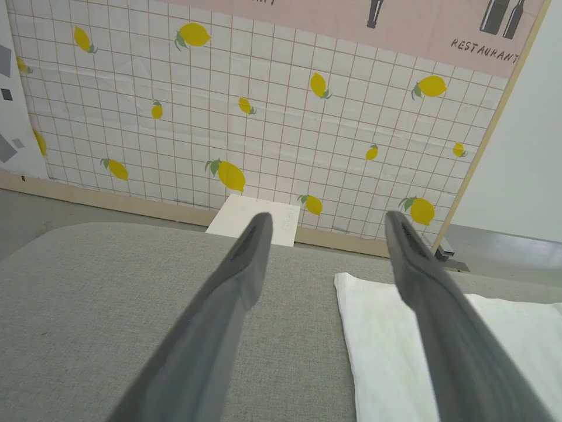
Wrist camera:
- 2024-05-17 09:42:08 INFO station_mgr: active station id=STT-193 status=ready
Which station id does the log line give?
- Station id STT-193.
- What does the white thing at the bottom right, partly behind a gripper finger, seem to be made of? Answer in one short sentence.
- It seems to be made of soft fabric.
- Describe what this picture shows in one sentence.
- Two dark gripper fingers reach over a grey surface with a white cloth on the right, in front of a backdrop printed with lemons and a grid.
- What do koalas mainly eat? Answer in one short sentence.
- Koalas mainly eat eucalyptus leaves.
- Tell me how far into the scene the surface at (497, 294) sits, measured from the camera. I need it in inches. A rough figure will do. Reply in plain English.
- Its depth is about 14 in.
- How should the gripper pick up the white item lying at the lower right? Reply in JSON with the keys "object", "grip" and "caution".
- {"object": "white cloth", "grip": "pinch a corner or a raised fold between the fingers", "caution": "lift slowly so it does not slip out or drag"}
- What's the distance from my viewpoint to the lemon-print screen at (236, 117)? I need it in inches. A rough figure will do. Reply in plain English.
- 31 in from the camera.
